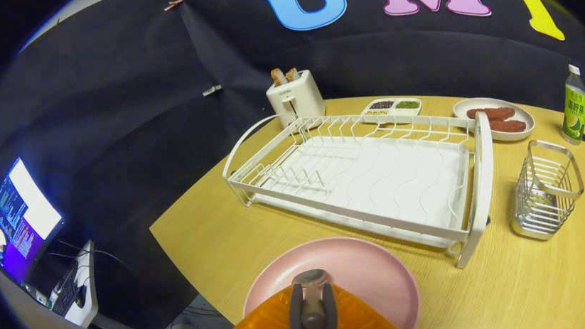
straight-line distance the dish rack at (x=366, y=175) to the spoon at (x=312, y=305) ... 31 centimeters.
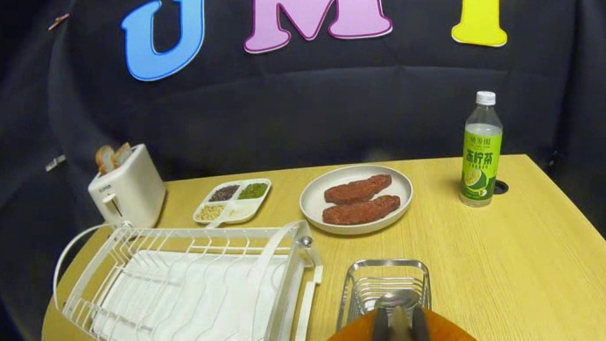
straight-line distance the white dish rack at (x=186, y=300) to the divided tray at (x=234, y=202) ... 27 centimeters.
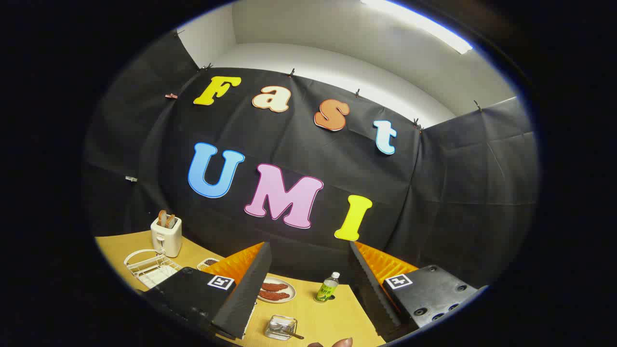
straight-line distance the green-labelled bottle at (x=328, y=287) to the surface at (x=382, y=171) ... 78 centimeters.
